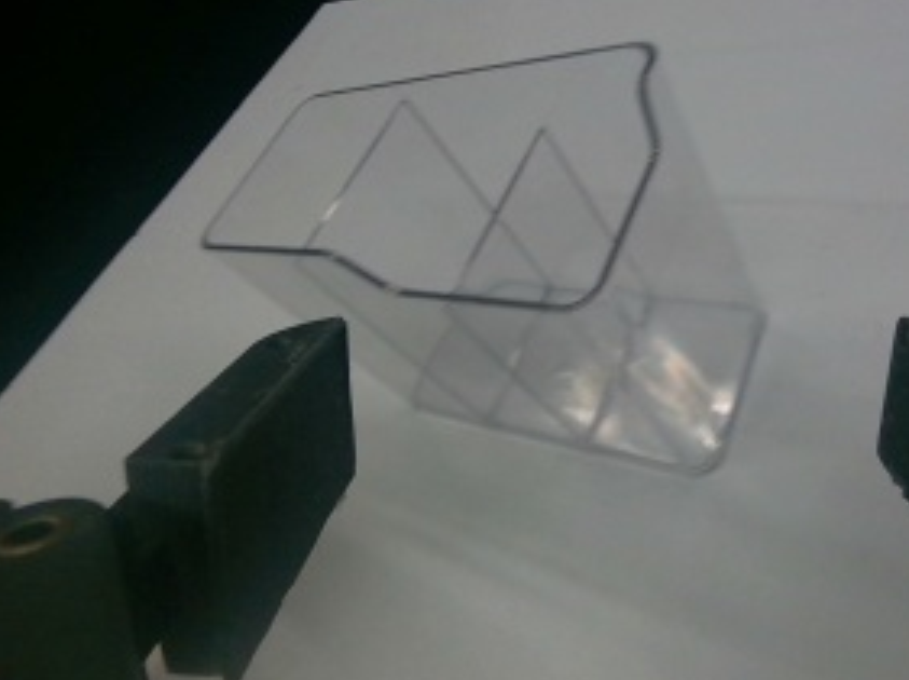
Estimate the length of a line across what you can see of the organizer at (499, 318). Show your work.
Real size ≈ 15.6 cm
Edge pixels: (257, 158), (750, 282)
Size in pixels = √((750 − 257)² + (282 − 158)²) = 508 px
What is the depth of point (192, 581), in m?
0.06
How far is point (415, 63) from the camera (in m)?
0.44
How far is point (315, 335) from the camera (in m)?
0.09
